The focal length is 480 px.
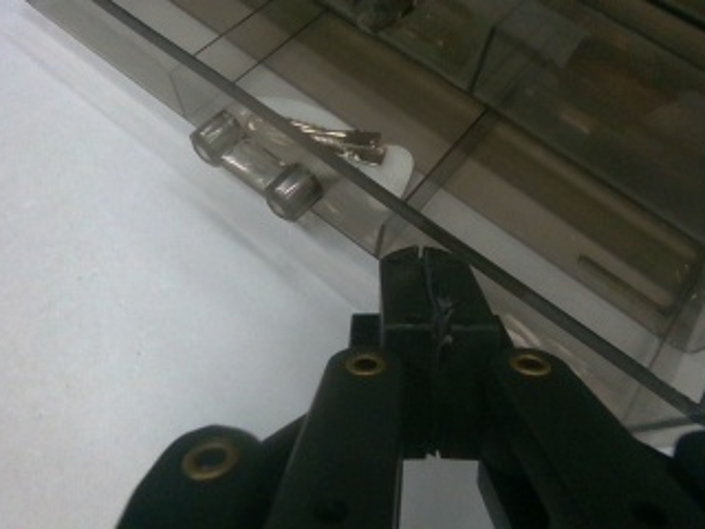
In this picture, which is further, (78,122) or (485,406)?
(78,122)

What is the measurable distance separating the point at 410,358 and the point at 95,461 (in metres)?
0.079

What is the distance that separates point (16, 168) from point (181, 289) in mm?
62

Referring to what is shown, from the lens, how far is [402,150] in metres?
0.142

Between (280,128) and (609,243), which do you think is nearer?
(280,128)

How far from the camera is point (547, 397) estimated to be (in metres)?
0.062

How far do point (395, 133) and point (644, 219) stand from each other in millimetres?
78

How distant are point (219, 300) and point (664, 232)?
0.417 ft

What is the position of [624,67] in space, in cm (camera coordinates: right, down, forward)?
(4.9, -3.5, 8.3)

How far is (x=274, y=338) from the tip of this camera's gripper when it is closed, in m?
0.036

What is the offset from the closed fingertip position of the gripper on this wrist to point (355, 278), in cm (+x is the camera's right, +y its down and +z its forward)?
(-1.2, -0.3, 1.6)

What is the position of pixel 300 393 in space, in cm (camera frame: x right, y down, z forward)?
(-1.2, 3.1, 11.5)

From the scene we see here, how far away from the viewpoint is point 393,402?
0.062m

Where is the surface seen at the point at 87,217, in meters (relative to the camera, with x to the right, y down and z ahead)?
(-0.072, -0.013, 0.132)

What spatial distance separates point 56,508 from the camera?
104 millimetres

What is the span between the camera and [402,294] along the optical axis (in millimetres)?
83

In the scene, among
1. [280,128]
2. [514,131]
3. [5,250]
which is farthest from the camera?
[514,131]

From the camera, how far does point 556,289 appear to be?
0.128 metres

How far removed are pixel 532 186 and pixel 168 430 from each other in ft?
0.386

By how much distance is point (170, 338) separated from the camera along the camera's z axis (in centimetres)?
11.9

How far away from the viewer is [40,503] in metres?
0.104

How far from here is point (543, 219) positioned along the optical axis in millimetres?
136

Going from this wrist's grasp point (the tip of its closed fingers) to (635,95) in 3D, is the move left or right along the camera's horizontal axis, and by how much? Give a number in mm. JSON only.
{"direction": "right", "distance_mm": 39}

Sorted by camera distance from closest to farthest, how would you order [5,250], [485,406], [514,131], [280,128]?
[485,406], [280,128], [5,250], [514,131]

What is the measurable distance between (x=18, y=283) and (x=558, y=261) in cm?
14.2

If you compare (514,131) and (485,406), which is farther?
(514,131)

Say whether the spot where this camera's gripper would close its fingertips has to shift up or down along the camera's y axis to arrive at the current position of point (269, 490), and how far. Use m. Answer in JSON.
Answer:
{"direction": "down", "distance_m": 0.021}
